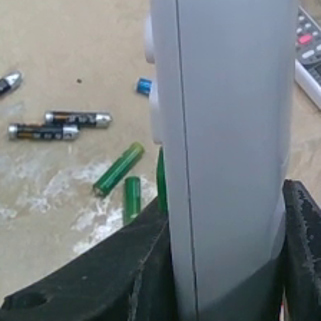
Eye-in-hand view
Prompt: Verify: the remote control at pixel (218, 7) has smaller depth from the camera than point (306, 208).
A. Yes B. No
Response: A. Yes

Prompt: Do you think point (164, 273) or point (130, 205) is closer to the camera?
A. point (130, 205) B. point (164, 273)
Response: B. point (164, 273)

Prompt: Identify whichever of point (254, 207) and point (12, 280) lies farther from the camera.
A. point (254, 207) B. point (12, 280)
Response: B. point (12, 280)

Prompt: Depth of point (271, 265) from the viewer?
A. 5.0 cm B. 36.2 cm C. 18.8 cm D. 9.7 cm
Response: D. 9.7 cm

Prompt: How far off is point (200, 249) from whoever took this picture?
A. 9.2 cm B. 15.0 cm
Response: A. 9.2 cm

Prompt: How far is it from the remote control at pixel (218, 7) over to point (271, 265)?
A. 8.4 cm B. 4.9 cm
Response: B. 4.9 cm

